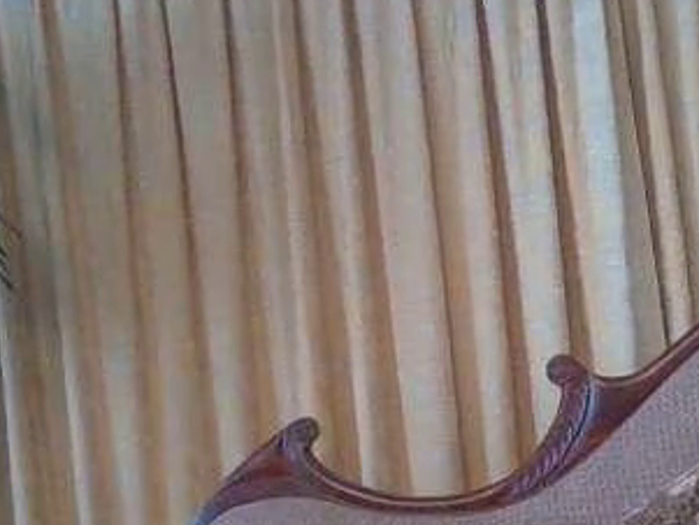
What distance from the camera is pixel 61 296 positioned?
105.77 inches

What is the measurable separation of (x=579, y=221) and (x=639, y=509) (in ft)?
3.058

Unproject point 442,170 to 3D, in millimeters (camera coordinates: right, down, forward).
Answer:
(247, -235, 2416)

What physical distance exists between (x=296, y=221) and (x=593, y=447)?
1093mm

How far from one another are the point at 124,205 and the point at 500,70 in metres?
1.105

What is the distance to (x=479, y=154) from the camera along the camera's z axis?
2.391 metres

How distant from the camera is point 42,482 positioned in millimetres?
2632

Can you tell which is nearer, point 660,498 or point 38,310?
point 660,498

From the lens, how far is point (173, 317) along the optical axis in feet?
8.514

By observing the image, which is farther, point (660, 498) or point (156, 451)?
point (156, 451)

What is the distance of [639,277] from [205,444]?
1.262 meters

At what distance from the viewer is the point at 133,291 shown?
8.631 feet

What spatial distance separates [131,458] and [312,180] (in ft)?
3.093

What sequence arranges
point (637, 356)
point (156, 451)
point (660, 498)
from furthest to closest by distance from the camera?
point (156, 451) → point (637, 356) → point (660, 498)

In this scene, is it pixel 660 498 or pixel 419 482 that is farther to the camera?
pixel 419 482

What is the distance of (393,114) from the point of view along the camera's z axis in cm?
246.7

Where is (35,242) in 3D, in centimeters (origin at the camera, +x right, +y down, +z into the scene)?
(-89.4, -4.8, 272.1)

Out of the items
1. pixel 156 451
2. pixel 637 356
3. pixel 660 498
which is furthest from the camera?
pixel 156 451

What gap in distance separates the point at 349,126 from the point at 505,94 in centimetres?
42.0

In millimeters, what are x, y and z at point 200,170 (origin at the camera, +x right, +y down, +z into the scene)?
(-404, -246, 2610)

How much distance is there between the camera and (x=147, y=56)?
105.57 inches

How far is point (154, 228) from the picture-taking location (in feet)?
8.629

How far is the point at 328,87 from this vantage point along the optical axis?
2.526 meters
